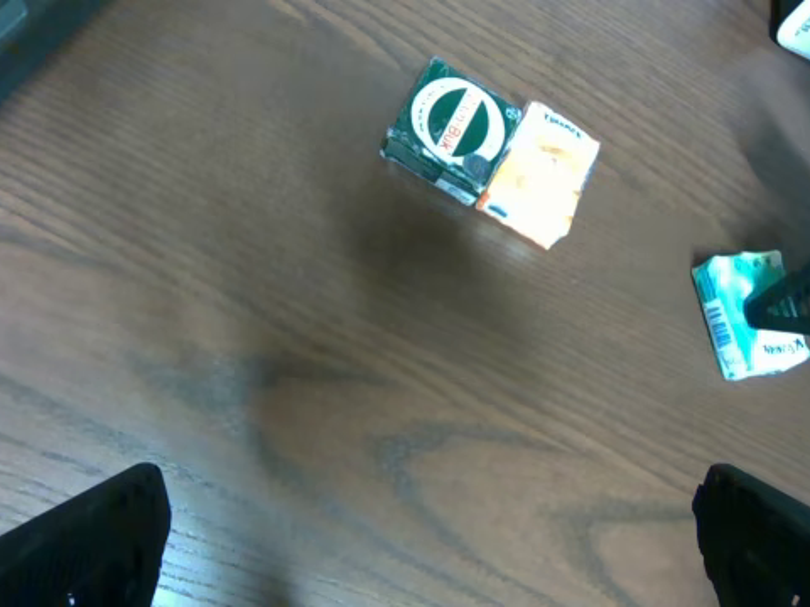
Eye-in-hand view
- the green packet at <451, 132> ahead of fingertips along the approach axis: 25 cm
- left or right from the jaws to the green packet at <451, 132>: Right
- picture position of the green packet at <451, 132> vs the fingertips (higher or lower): Higher
